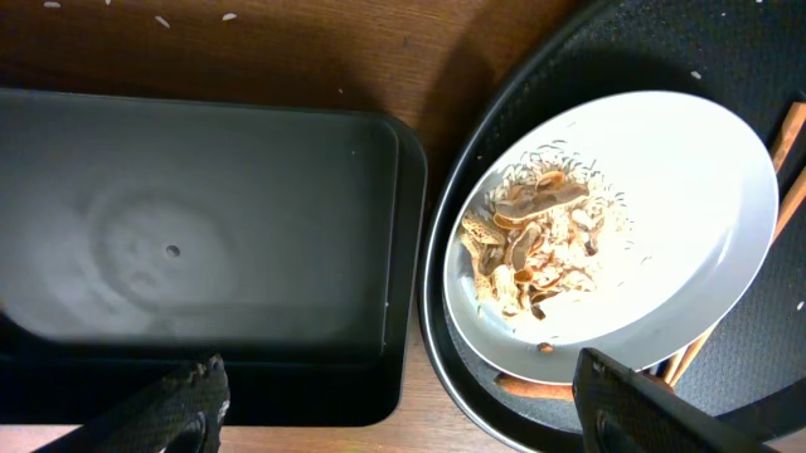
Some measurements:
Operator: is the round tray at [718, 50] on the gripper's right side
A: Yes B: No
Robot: A: Yes
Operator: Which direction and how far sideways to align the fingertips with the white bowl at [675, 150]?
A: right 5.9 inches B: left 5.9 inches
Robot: A: right 5.9 inches
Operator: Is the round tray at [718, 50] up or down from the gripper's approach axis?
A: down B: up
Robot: B: up
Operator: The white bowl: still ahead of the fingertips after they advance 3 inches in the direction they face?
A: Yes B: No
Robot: A: Yes
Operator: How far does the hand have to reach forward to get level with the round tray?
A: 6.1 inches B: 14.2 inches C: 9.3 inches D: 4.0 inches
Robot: A: 6.1 inches
